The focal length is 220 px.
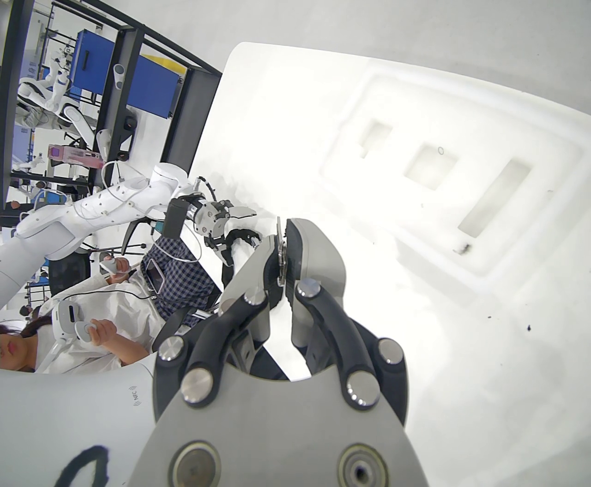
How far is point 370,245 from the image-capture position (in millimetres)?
363

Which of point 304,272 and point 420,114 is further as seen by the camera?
point 420,114

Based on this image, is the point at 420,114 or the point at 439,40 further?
the point at 439,40

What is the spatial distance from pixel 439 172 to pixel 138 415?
0.626m

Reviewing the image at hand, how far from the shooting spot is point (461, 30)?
28.54 inches

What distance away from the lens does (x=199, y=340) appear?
7.0cm

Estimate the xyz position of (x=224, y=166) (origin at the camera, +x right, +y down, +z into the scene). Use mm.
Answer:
(-176, -189, 596)

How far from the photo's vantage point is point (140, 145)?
2.472m

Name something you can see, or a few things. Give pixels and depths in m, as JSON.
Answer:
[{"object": "thin metal key", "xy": [279, 246], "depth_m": 0.118}]

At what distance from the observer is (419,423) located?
1.017 ft

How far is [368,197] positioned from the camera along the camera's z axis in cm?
33.1

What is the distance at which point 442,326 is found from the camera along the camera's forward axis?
298 mm

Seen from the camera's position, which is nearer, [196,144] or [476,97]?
[476,97]

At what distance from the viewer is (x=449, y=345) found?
29.3 cm

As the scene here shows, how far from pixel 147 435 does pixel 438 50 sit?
4.638 feet

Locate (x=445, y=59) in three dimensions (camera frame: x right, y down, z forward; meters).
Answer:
(0.595, -0.669, 0.764)

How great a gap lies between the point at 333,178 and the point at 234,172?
0.306m

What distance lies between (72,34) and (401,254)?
17.359 ft
